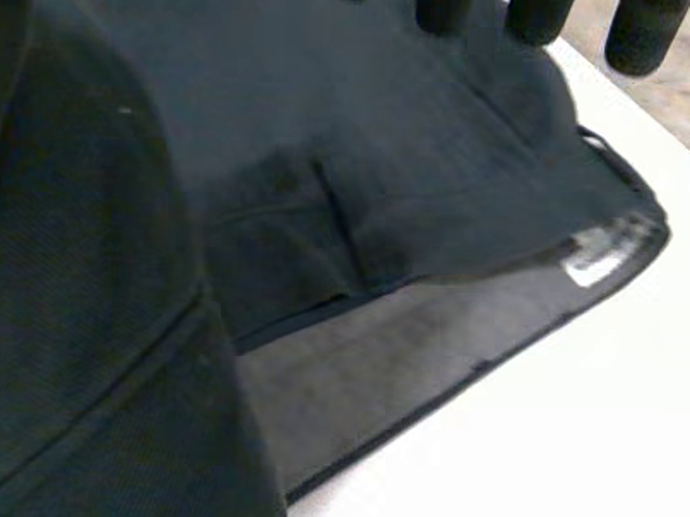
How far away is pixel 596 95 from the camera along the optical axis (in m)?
0.558

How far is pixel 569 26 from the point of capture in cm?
61.8

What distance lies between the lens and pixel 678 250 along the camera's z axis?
16.37 inches

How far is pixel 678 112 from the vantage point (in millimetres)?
589

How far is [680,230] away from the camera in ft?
1.457

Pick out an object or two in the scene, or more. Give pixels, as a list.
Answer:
- small white label (594, 254)

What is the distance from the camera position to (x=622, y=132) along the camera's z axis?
1.729ft
